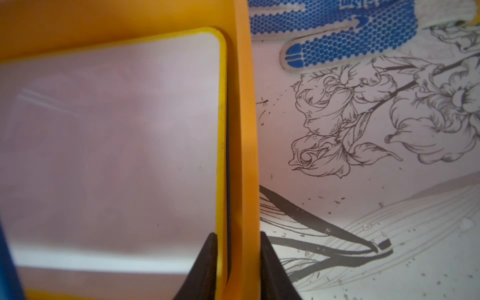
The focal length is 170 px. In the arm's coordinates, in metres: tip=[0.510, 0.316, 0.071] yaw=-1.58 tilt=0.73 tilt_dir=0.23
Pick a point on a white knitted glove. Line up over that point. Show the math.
White knitted glove: pixel (337, 31)
Where the gripper would land: (249, 225)
Error right in the image: about 0.085 m
Error up in the image: about 0.158 m
Image right, in the arm's axes = (cos(yaw), sin(yaw)) = (cos(-1.58), sin(-1.58)) = (-0.009, -1.000)
Image up, in the arm's axes = (-sin(yaw), cos(yaw)) = (1.000, -0.009)
Move = error right * image right + error up * image up = 0.085 * (-0.009, -1.000) + 0.158 * (1.000, -0.009) = (0.157, -0.086) m
Goal = tip + move = (0.510, 0.316) + (0.157, -0.086) = (0.667, 0.230) m
Distance to move = sqrt(0.157^2 + (-0.086)^2) = 0.179 m
Lined up before moving (within 0.02 m)? 0.179 >= 0.02, so no
